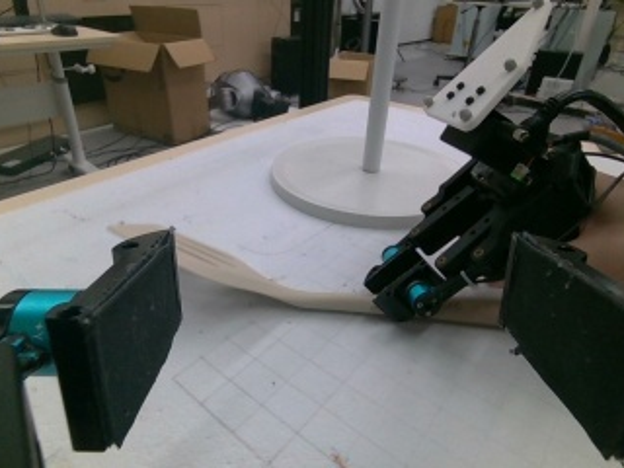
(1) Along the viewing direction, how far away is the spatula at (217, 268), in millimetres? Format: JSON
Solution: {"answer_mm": 291}
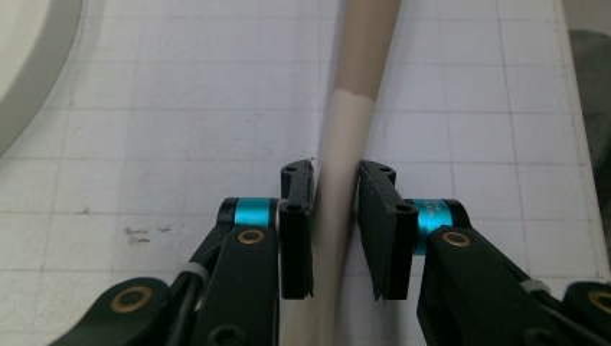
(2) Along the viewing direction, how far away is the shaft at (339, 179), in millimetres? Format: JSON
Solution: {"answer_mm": 95}
